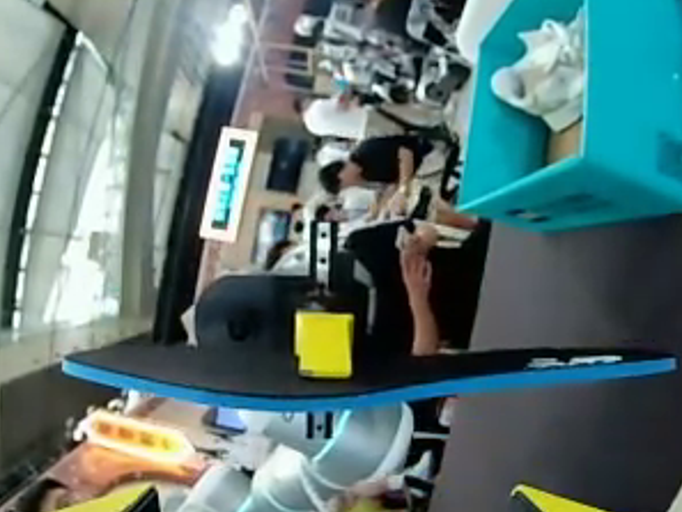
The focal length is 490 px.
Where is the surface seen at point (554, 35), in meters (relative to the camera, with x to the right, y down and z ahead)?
(0.257, -0.276, 0.507)

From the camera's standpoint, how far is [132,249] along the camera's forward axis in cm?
668.4

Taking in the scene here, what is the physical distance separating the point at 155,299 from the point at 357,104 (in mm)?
4583

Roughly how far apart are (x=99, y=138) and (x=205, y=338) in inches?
268.10

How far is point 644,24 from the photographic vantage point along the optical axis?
36.2cm

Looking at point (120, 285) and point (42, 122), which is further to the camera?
point (120, 285)

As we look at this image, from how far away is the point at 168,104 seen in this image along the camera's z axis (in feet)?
21.075

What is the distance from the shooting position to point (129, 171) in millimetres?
6334

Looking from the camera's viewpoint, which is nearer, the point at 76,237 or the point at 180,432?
the point at 180,432

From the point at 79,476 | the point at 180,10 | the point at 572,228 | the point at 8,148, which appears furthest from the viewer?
the point at 180,10

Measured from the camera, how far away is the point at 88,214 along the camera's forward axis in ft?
19.808

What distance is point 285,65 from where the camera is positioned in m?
6.283

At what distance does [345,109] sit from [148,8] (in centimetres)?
331.7

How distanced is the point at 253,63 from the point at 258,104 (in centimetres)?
61.8

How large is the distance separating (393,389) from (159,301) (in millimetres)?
7664

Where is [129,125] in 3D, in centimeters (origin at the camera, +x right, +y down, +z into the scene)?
(-291.1, -189.9, 614.5)

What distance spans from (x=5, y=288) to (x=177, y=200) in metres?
3.112

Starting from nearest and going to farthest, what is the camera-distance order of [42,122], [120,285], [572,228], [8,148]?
[572,228] → [8,148] → [42,122] → [120,285]

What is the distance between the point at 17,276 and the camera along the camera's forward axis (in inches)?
189.39

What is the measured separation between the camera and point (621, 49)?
0.358 m

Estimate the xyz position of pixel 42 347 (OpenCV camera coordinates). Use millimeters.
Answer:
(-3804, 1058, 5236)

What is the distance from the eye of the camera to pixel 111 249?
256.09 inches

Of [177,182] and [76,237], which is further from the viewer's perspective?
[177,182]
